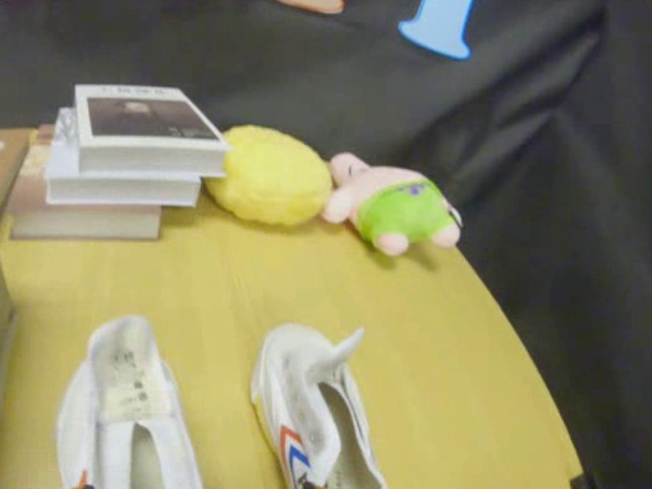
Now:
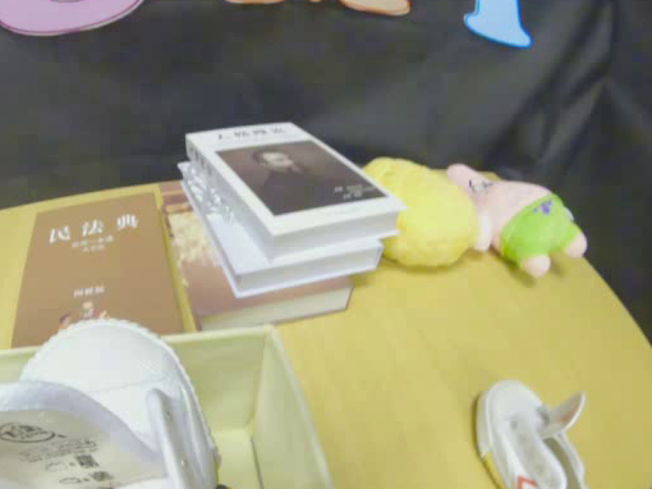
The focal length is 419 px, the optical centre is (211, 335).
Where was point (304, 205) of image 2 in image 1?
[129, 132]
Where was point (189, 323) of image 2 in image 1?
[4, 229]
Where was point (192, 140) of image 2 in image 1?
[78, 90]
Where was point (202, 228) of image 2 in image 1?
[49, 153]
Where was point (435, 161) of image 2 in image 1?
[327, 151]
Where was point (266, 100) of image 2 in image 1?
[175, 76]
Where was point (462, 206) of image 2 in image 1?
[309, 168]
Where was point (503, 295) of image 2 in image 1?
[349, 268]
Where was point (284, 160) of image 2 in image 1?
[142, 108]
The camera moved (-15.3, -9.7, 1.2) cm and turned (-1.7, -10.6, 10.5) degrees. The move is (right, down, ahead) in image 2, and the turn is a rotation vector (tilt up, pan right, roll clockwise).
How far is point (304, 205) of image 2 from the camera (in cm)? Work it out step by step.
Match in image 1: (129, 132)
Lens distortion: too large to triangulate
Depth by eye ≈ 40.0 cm
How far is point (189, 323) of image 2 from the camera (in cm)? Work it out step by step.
Match in image 1: (4, 229)
Lens distortion: too large to triangulate
Depth by eye ≈ 44.1 cm
